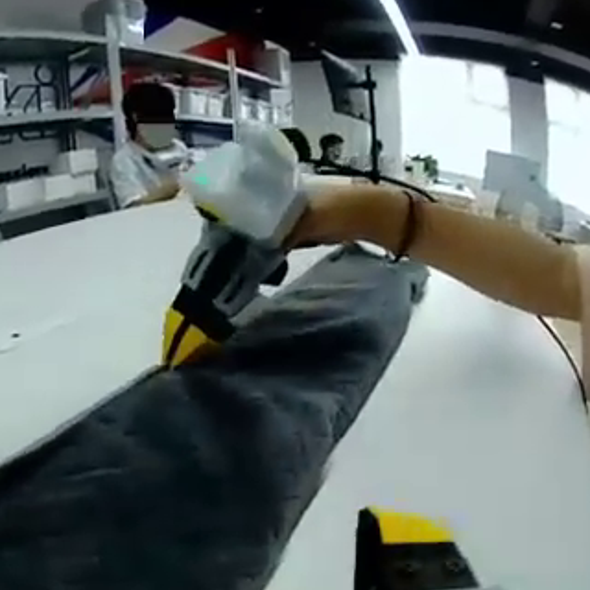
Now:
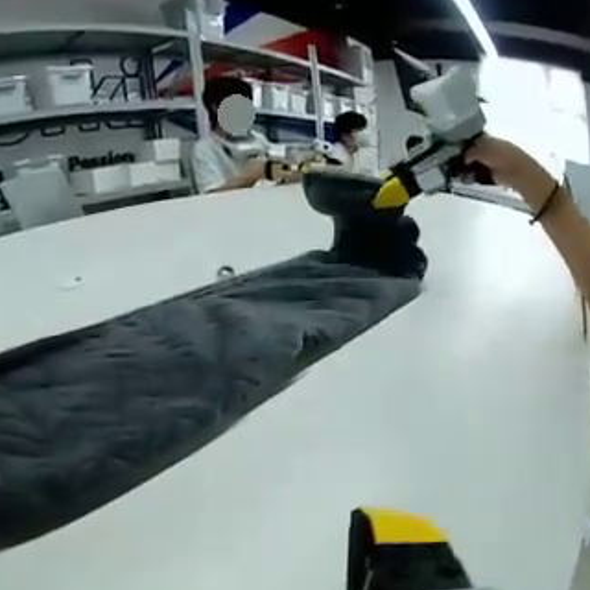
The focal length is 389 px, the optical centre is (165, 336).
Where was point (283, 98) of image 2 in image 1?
[200, 103]
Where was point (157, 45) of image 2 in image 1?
[74, 52]
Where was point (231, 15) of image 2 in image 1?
[150, 20]
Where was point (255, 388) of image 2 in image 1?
[297, 509]
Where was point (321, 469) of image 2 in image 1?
hidden
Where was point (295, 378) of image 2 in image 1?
[327, 476]
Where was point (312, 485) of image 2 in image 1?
out of view
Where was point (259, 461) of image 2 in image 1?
out of view
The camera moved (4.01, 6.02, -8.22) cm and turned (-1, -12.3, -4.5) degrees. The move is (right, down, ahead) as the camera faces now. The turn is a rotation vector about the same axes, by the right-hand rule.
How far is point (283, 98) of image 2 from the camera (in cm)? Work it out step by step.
In image 1: (200, 103)
Lens distortion: too large to triangulate
Depth: about 317.8 cm
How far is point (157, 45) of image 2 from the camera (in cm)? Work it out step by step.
In image 1: (74, 52)
Lens distortion: too large to triangulate
Depth: about 255.6 cm
